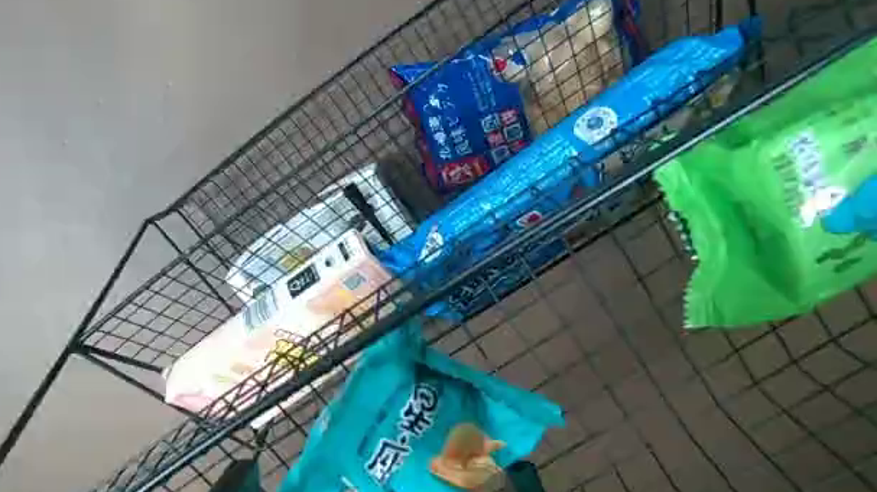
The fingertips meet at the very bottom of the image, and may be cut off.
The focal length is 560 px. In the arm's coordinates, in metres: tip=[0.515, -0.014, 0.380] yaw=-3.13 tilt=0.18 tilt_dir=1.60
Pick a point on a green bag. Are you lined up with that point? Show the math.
Green bag: at (778, 214)
Where the gripper would land: (385, 476)
Error right in the image: about 0.089 m
Error up in the image: about 0.075 m
Image right, in the arm's axes = (cos(yaw), sin(yaw)) = (cos(-3.13), sin(-3.13)) = (-1.000, -0.012)
Image up, in the arm's axes = (-sin(yaw), cos(yaw)) = (0.012, -1.000)
Move = error right * image right + error up * image up = 0.089 * (-1.000, -0.012) + 0.075 * (0.012, -1.000) = (-0.088, -0.076) m
Target = tip + move = (0.515, -0.014) + (-0.088, -0.076) = (0.427, -0.090) m
Length of the move = sqrt((-0.088)^2 + (-0.076)^2) = 0.116 m
Lined up (within 0.02 m)? 0.116 >= 0.02, so no
